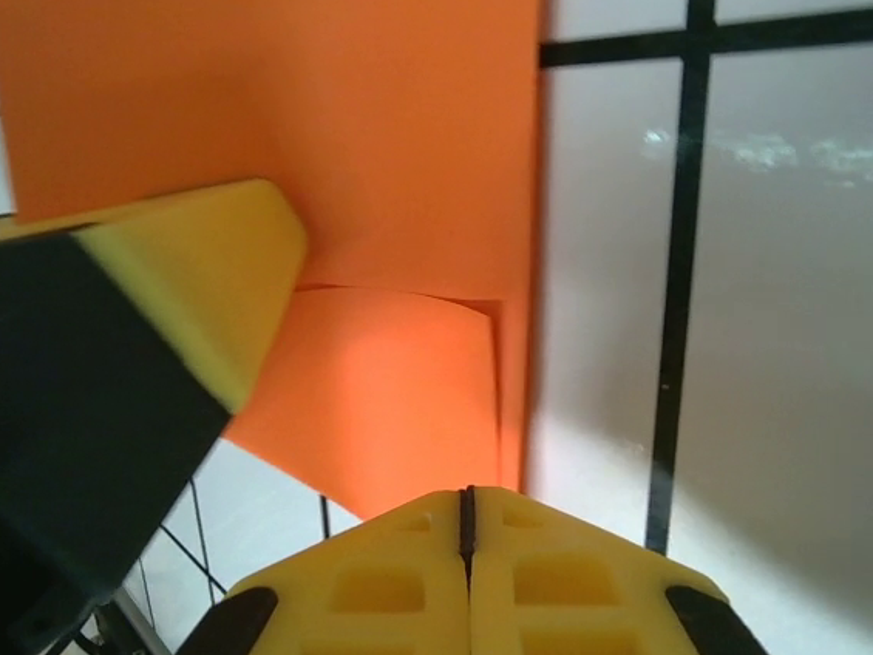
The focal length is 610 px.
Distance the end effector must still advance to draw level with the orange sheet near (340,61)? ~2.0 inches
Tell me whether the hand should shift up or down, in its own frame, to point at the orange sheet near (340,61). Up
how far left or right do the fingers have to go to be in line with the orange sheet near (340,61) Left: 0.9 inches
